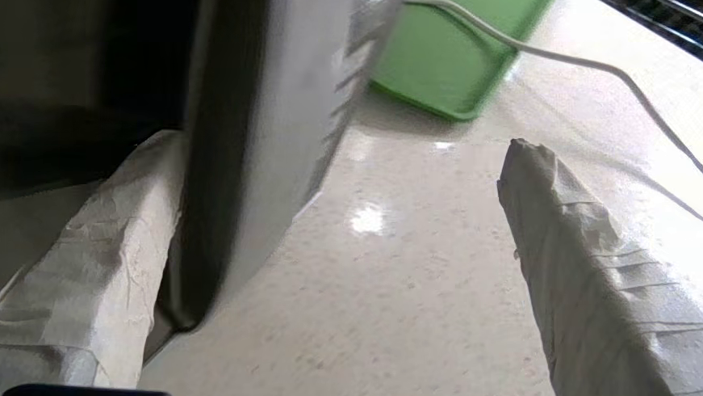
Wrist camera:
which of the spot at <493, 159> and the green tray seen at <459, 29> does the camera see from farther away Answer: The green tray seen at <459, 29>
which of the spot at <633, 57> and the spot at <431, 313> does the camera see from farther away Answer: The spot at <633, 57>
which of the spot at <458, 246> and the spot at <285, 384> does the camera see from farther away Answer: The spot at <458, 246>
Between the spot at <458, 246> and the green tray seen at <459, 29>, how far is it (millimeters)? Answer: 250 millimetres
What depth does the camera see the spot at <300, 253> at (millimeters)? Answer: 313 millimetres
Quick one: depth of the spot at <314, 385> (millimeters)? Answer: 272 millimetres
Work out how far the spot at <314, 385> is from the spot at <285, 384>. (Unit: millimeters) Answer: 16 millimetres
